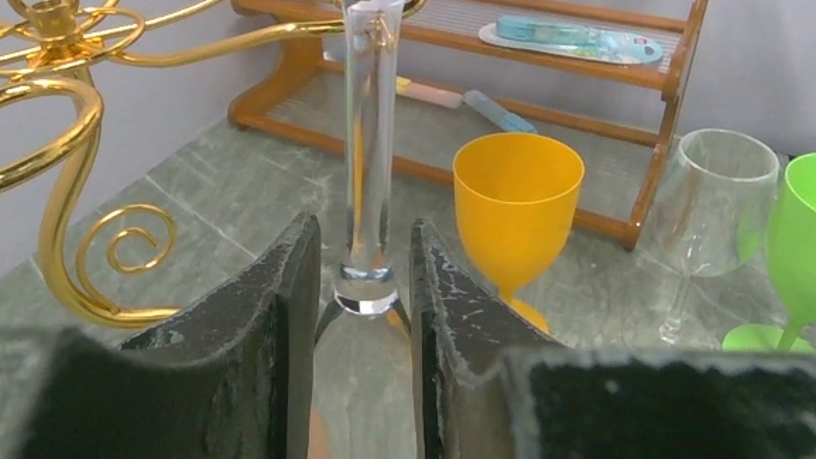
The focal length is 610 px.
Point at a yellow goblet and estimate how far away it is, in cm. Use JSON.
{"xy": [516, 170], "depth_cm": 43.5}
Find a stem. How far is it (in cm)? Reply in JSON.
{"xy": [669, 329], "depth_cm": 48.6}
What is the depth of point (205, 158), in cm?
71.5
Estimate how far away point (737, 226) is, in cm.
38.0
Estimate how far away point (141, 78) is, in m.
0.66
